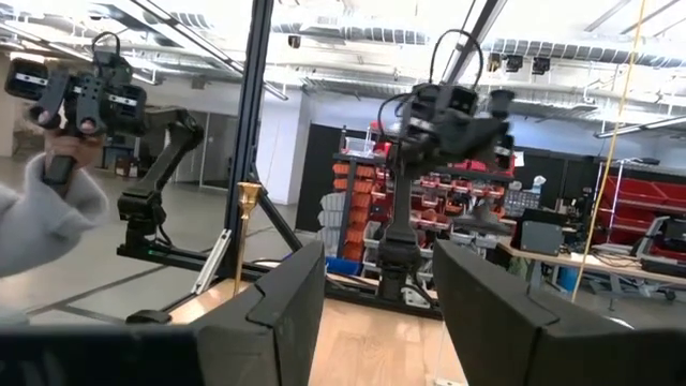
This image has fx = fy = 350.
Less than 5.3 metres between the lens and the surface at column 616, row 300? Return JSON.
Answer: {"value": true}
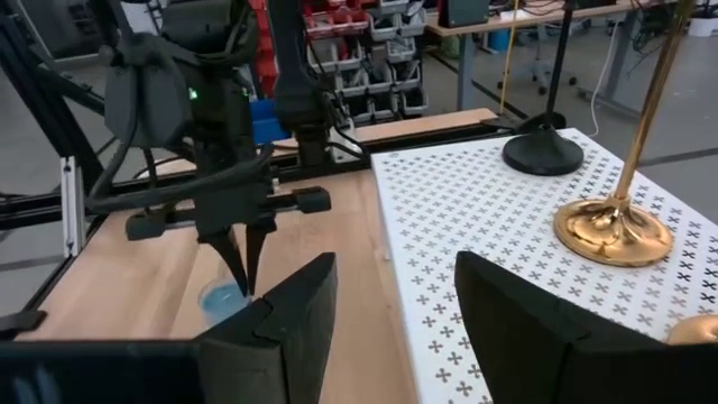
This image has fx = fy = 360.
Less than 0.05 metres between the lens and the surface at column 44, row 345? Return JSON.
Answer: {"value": true}
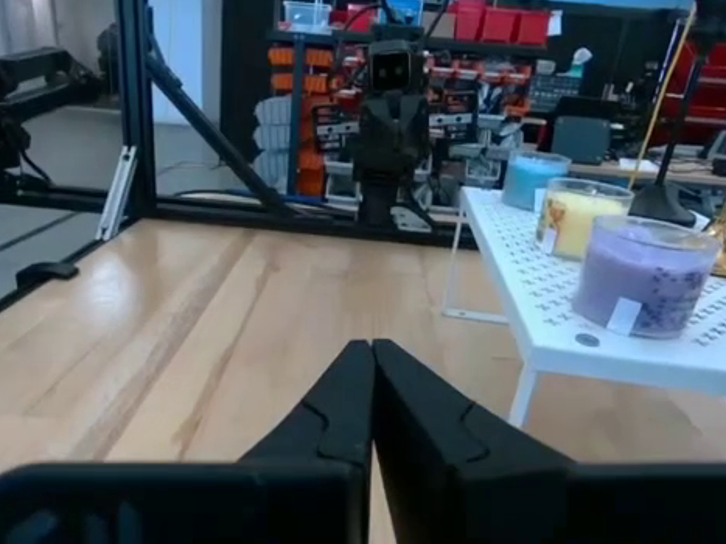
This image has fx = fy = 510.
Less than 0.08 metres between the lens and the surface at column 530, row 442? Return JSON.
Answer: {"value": true}
